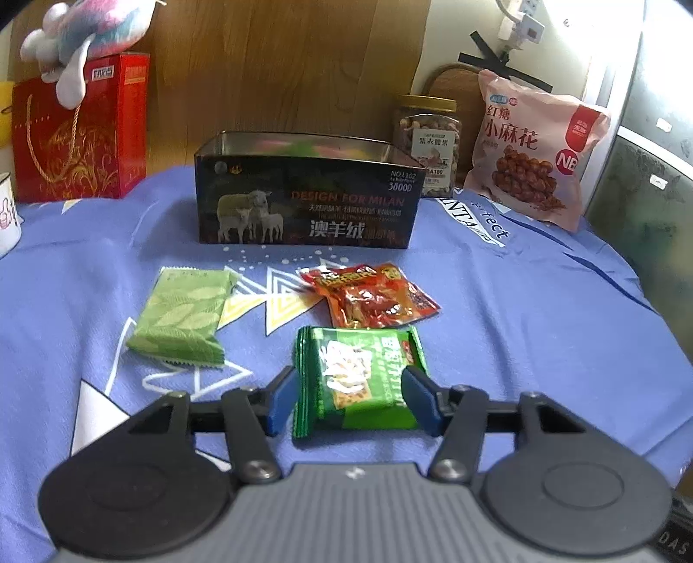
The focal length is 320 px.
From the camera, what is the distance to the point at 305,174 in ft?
0.82

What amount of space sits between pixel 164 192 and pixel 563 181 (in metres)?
0.58

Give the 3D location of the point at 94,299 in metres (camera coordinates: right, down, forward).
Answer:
(-0.197, 0.001, 0.186)

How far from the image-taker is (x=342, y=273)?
0.839 ft

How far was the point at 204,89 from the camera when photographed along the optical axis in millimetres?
371

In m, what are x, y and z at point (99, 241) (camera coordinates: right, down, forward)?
(-0.247, -0.054, 0.237)

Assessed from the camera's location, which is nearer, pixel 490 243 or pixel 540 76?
pixel 490 243

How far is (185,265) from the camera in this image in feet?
0.79

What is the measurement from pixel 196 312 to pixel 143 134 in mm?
373

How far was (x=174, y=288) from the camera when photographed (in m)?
0.19

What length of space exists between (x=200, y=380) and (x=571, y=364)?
0.923ft

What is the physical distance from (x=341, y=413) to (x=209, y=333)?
0.09 meters

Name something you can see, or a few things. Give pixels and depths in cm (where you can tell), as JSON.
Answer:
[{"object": "red gift box", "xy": [73, 131]}, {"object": "red packet", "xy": [373, 298], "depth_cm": 23.4}, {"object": "dark green snack packet", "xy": [359, 369], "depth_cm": 17.5}, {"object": "light green packet", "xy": [182, 315], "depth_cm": 17.4}, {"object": "blue cloth", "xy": [520, 325], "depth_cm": 25.0}, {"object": "open dark tin box", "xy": [304, 207], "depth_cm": 26.9}]

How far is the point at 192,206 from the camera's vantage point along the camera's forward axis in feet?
1.04

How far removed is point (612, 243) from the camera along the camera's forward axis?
19.90 inches

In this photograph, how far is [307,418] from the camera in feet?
0.52

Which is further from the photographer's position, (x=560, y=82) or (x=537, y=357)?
(x=560, y=82)

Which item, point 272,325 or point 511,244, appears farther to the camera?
point 511,244
